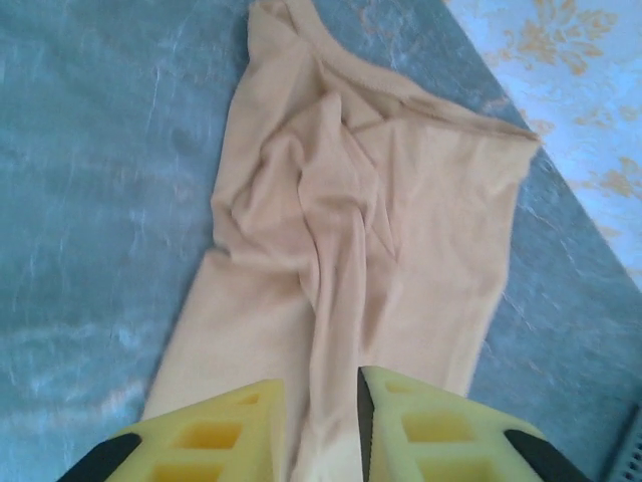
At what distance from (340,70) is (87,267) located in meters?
0.154

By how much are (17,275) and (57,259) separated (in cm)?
1.5

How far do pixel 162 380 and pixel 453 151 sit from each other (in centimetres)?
20.8

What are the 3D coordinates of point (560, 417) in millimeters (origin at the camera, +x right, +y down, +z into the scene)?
(220, 158, 353)

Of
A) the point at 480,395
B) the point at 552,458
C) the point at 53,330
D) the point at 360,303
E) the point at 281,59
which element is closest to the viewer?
the point at 552,458

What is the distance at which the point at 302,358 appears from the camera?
0.218 metres

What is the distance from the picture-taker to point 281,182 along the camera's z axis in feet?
0.637

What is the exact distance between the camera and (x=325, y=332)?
0.221 metres

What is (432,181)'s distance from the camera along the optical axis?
24.2 cm

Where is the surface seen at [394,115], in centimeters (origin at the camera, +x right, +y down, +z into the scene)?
(4.5, -7.2, 22.6)

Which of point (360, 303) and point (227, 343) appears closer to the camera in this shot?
point (227, 343)

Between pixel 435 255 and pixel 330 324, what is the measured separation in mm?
85

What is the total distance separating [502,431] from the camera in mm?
59

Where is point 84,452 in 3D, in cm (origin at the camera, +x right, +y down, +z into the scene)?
(-10.2, 9.3, 17.2)

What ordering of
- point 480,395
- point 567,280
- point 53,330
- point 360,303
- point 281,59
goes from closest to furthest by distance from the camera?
point 53,330 < point 281,59 < point 360,303 < point 480,395 < point 567,280

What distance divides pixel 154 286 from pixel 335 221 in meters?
0.096

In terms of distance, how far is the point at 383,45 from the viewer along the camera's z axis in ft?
0.713

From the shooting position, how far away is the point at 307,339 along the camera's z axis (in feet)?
0.715

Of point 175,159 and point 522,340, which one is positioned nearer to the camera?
point 175,159

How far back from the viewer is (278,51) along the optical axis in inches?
7.46

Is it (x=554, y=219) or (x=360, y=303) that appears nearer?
(x=360, y=303)

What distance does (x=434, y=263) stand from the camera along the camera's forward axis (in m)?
0.255

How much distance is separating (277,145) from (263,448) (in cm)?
15.1
